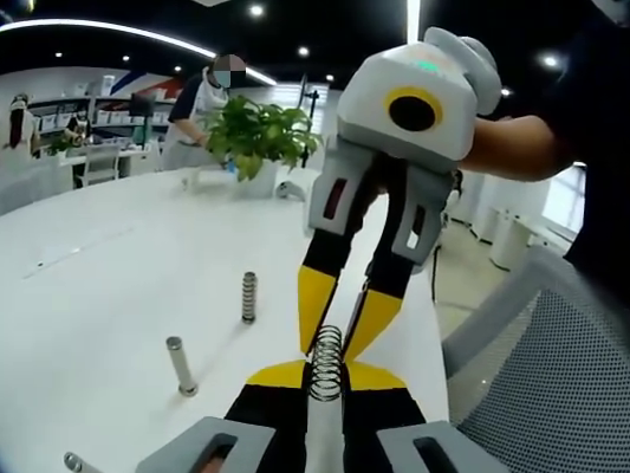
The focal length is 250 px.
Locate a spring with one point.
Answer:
(328, 365)

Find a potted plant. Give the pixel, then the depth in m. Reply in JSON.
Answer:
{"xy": [260, 135], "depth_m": 0.700}

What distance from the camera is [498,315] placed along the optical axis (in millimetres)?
210

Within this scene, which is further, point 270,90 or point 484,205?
point 270,90

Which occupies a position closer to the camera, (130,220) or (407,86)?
(407,86)

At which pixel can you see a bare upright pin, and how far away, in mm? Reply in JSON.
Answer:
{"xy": [179, 365], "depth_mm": 141}

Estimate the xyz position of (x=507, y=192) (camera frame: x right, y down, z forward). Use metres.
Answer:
(3.491, -0.855, 3.524)

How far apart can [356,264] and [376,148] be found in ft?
1.011

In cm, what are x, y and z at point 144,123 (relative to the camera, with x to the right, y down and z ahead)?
(-261.2, -172.4, 287.1)

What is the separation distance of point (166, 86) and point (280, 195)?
519.7 cm

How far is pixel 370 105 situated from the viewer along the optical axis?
109 millimetres

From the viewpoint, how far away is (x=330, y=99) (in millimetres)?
4526

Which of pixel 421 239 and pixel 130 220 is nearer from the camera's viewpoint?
pixel 421 239

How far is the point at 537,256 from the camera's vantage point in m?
0.189

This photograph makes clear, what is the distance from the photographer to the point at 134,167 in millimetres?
2193

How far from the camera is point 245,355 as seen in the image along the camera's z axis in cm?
20.7

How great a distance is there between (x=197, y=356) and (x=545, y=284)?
35.2 centimetres

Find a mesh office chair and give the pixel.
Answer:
(572,378)

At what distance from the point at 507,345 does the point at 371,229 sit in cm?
47.1

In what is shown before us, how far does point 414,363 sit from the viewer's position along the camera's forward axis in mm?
220

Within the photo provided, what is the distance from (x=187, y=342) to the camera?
0.667 ft
